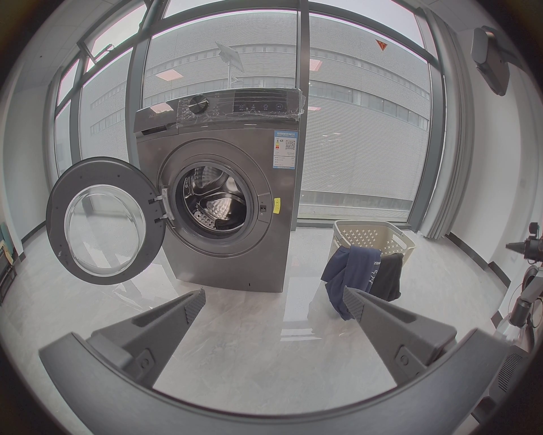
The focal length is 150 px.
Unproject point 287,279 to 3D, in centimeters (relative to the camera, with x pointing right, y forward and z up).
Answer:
(9.1, 78.7, -35.1)

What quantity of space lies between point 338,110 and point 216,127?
1.073 metres

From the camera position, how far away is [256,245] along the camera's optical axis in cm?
55.6

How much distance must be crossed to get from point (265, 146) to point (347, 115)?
1046 mm

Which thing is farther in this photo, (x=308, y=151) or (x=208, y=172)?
(x=308, y=151)

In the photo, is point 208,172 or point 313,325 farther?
point 208,172

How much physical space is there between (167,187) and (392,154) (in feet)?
5.613

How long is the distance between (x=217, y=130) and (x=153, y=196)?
321 mm

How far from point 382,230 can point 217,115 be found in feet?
3.032

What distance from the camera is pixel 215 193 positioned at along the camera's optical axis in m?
0.765

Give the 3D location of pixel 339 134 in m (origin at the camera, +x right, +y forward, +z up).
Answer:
(0.554, 1.034, 0.673)

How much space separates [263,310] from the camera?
612mm

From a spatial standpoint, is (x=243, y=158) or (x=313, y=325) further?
(x=313, y=325)

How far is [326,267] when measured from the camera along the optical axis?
1.909 ft

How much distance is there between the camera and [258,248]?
0.561m

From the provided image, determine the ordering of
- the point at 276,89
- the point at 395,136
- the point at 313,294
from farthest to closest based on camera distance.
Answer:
the point at 395,136 → the point at 313,294 → the point at 276,89

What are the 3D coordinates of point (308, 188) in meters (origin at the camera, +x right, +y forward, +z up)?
(0.322, 1.246, 0.252)

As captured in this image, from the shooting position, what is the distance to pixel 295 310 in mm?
613

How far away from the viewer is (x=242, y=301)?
648 mm

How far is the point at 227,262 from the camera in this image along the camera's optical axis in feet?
1.981

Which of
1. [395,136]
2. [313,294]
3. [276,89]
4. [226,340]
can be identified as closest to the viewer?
[276,89]

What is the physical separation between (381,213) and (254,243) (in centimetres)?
148.4

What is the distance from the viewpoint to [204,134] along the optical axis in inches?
15.04
